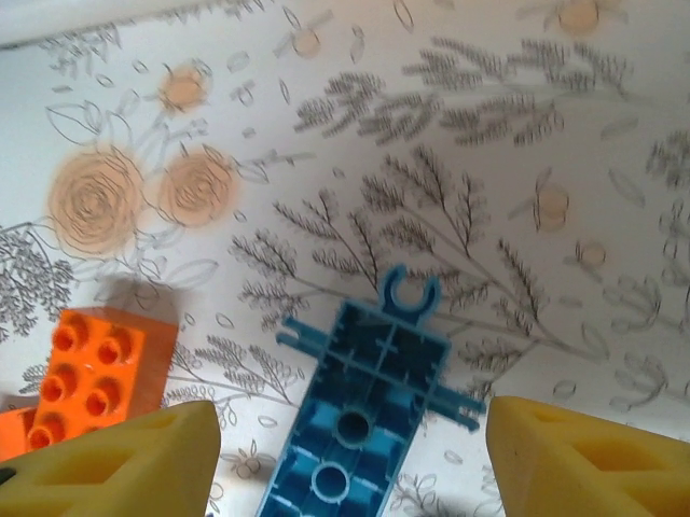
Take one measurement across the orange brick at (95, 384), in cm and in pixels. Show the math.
Real size ≈ 3.6 cm
Opposite edges: (46, 373), (159, 400)
Size in pixels = √((159 − 46)² + (400 − 373)²) = 116 px
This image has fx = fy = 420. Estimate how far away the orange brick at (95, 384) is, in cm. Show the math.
Depth = focal length × real size ÷ size in pixels = 420 × 3.6 ÷ 116 = 13.0 cm
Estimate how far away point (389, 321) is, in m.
0.121
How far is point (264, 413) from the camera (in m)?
0.142
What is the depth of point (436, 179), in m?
0.137
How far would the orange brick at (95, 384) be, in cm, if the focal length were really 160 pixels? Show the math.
Depth = focal length × real size ÷ size in pixels = 160 × 3.6 ÷ 116 = 5.0 cm
